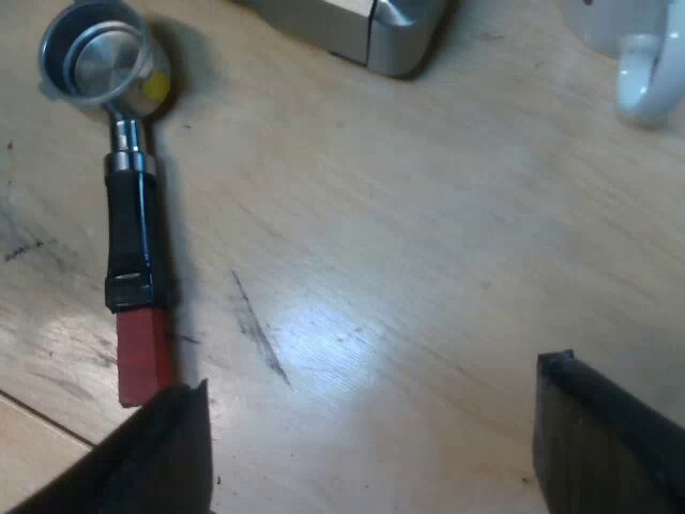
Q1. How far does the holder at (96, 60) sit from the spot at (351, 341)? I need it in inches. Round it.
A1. Around 8 in.

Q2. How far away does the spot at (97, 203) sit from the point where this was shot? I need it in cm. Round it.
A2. The depth is 36 cm.

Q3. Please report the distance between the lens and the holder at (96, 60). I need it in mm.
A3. Depth: 354 mm.

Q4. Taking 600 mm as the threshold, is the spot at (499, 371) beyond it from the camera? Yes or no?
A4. No.

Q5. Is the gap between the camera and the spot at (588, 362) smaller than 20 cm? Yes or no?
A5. No.

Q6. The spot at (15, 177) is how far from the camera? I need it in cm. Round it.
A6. It's 37 cm away.

